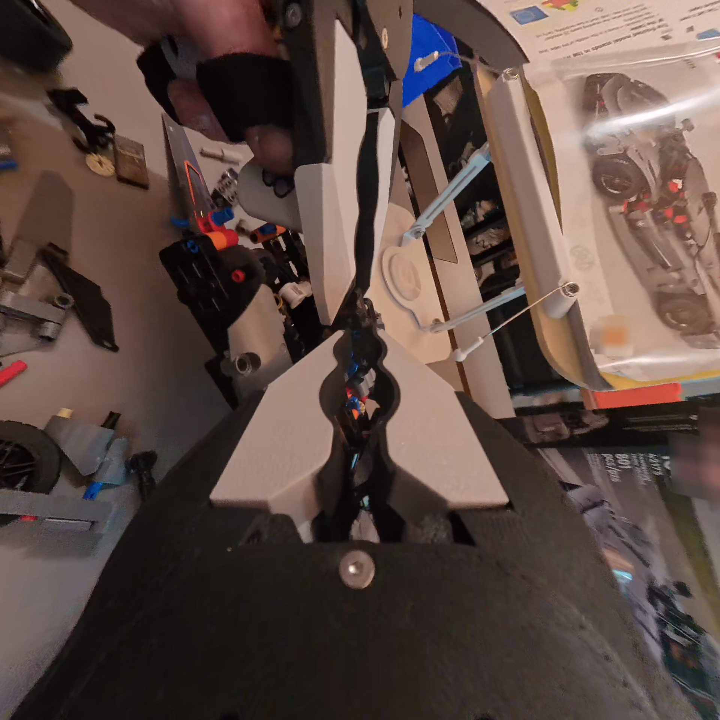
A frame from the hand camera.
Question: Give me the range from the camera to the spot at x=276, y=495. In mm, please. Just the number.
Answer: 64

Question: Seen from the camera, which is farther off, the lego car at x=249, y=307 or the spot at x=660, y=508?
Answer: spot at x=660, y=508

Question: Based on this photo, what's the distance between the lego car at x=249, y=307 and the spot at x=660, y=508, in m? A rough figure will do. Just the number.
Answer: 0.45

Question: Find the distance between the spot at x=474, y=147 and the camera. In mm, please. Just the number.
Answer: 1968

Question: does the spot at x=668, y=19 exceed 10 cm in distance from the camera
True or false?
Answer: true

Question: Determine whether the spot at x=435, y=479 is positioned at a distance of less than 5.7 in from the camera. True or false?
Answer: true

